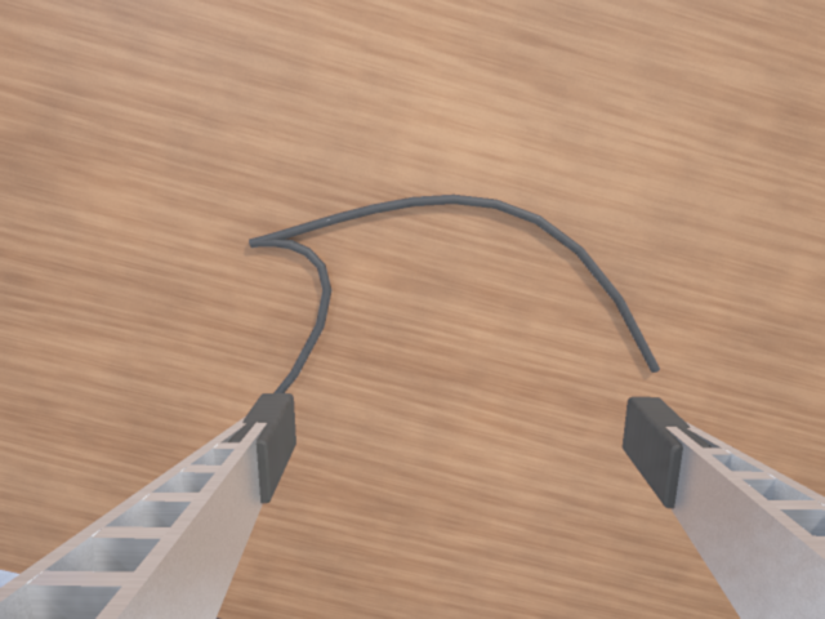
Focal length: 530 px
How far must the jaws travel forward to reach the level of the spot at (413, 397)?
20.1 centimetres.

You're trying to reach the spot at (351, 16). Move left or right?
Left.

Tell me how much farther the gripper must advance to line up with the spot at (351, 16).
20.9 centimetres.

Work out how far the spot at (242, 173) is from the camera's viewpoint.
31.7 centimetres.

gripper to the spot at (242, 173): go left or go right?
Left.

